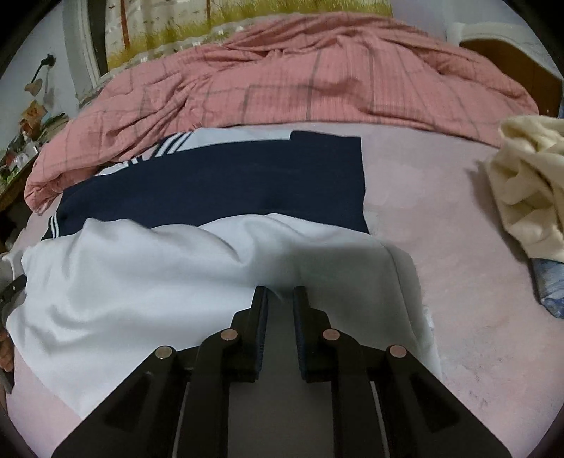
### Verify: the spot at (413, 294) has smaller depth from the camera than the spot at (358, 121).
yes

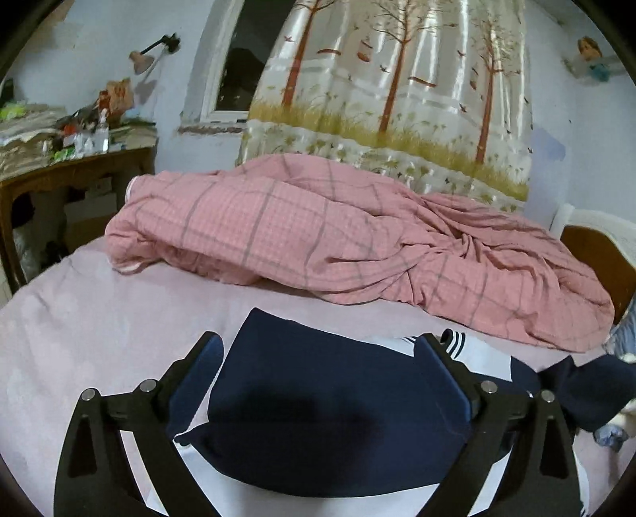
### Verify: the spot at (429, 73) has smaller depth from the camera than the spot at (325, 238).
no

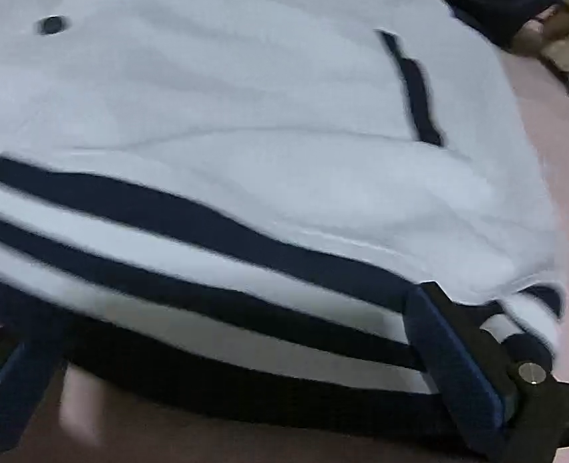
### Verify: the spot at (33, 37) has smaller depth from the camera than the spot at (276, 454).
no

